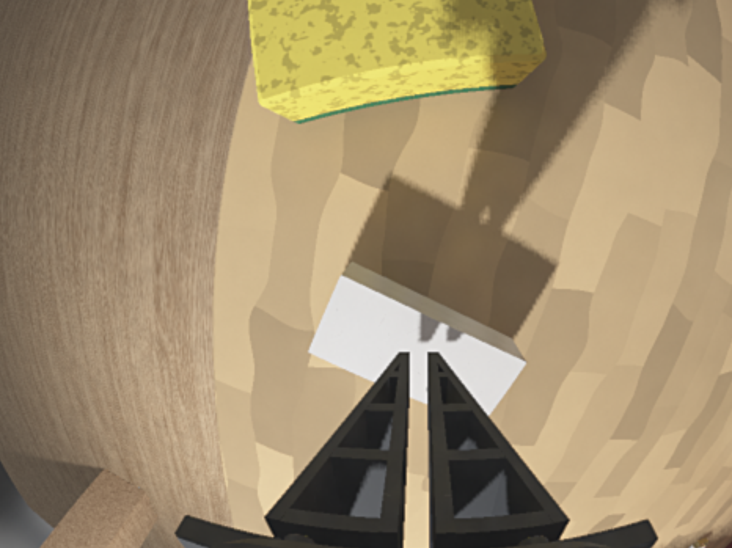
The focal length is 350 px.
Q1. Give the depth of the block @ (418,327) relative to the camera. In centimeters, please. Format: JSON
A1. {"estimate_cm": 12.3}

Q2. Range to pixel (541,272) in centimeters? Format: JSON
A2. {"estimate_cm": 13.4}

Q3. closer one? the sponge @ (390,21) / pixel (341,413)
Format: JSON
A3. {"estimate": "sponge @ (390,21)"}

Q4. Less than 8cm from the camera: is that where pixel (255,101) is? Format: JSON
A4. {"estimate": false}

Q5. Which of pixel (553,68) or pixel (179,404) is the shorter distance from the camera? Format: JSON
A5. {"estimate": "pixel (553,68)"}

Q6. Is pixel (321,165) less than 6cm out from the lens? Format: JSON
A6. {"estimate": false}

Q7. What is the distance between the camera and pixel (32,223) in centimeters? Format: JSON
A7. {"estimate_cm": 107.3}

Q8. how far is it the sponge @ (390,21) to the block @ (418,327)
In centimeters, please. Format: JSON
A8. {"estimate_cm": 10.4}

